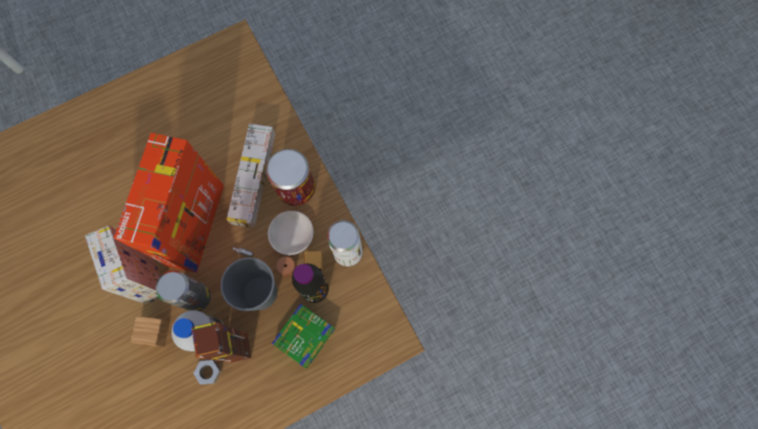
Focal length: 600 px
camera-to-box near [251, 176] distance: 1.115 meters
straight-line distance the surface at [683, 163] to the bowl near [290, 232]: 1.281 meters
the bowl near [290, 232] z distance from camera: 1.117 meters
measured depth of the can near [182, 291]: 0.959 meters
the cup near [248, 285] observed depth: 1.092 meters
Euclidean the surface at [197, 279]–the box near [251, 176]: 0.212 meters
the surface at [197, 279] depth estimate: 1.100 meters
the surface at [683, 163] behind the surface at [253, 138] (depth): 0.658 meters
